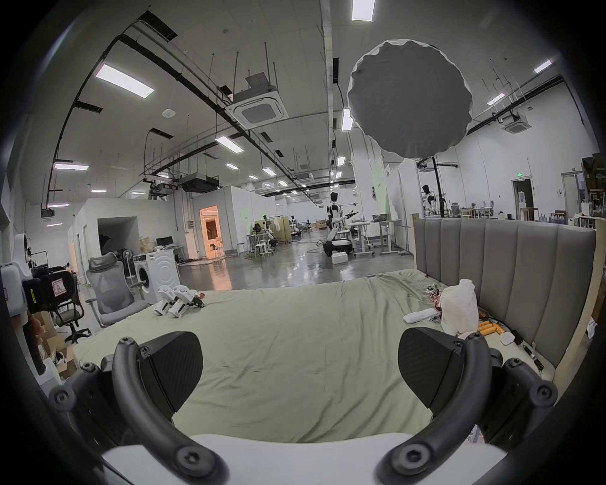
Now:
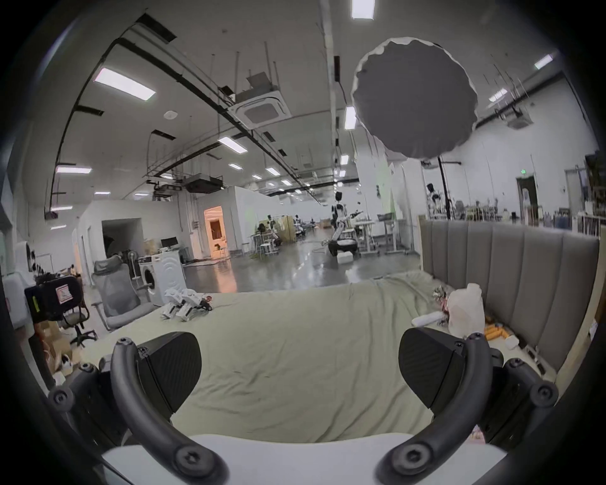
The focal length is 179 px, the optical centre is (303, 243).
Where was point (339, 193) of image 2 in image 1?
[335, 194]
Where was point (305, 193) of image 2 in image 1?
[301, 194]
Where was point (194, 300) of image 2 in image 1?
[187, 296]
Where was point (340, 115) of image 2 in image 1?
[338, 116]
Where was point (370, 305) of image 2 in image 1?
[362, 302]
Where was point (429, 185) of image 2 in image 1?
[424, 186]
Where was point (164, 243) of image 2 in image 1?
[159, 242]
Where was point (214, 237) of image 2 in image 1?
[209, 237]
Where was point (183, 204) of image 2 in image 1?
[179, 203]
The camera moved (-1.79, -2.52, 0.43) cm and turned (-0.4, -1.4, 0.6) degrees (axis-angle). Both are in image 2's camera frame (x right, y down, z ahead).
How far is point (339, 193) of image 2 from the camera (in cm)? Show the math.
Match in image 1: (335, 194)
Lens distortion: small
Without the rotation = (335, 194) rotated by (0.4, 1.4, -0.6) degrees = (339, 192)
Shift in y = 192 − 193 = -1 px, too small to triangulate
Depth by eye ≈ 431.4 cm
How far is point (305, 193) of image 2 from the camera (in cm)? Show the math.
Match in image 1: (301, 194)
Lens distortion: small
Without the rotation = (301, 194) rotated by (0.4, 1.4, -0.6) degrees = (305, 193)
Shift in x = 305 − 305 = 0 px, too small to triangulate
Depth by eye ≈ 740.2 cm
